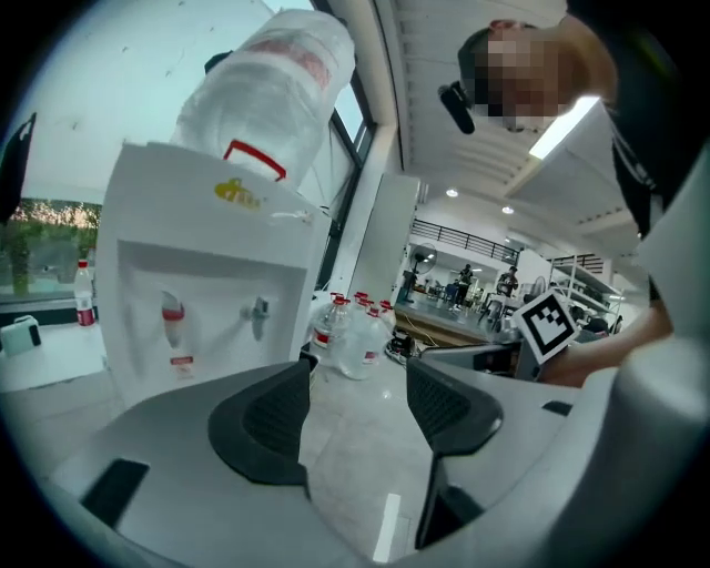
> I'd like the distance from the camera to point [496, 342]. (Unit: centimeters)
17.3
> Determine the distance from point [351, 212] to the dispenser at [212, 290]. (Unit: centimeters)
176.8
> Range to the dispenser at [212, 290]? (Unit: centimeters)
17.2
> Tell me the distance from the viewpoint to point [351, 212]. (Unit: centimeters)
176.2
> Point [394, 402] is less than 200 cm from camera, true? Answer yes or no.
Yes.
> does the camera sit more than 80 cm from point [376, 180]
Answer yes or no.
Yes.
